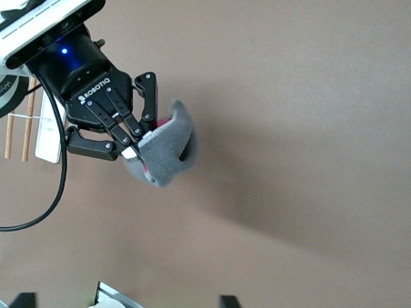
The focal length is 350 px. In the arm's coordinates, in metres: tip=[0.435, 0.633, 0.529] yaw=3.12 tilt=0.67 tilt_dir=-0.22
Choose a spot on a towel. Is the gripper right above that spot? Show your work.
Towel: at (166, 151)
Going straight down, the gripper lands at: (341, 212)
Offset right in the picture ≈ -0.120 m
Offset up in the picture ≈ 0.091 m
Picture right, in the arm's axes = (cos(yaw), sin(yaw)) = (cos(3.12), sin(3.12)) = (-1.000, 0.022)
Picture up, in the arm's axes = (-sin(yaw), cos(yaw)) = (-0.022, -1.000)
Move = offset right · picture right + offset up · picture up = -0.120 · (-1.000, 0.022) + 0.091 · (-0.022, -1.000) = (0.118, -0.094) m
Target = tip + move = (0.435, 0.633) + (0.118, -0.094) = (0.553, 0.539) m
Distance to move = √(0.118² + (-0.094)²) = 0.151 m
Lined up (within 0.02 m)? 0.151 ≥ 0.02, so no
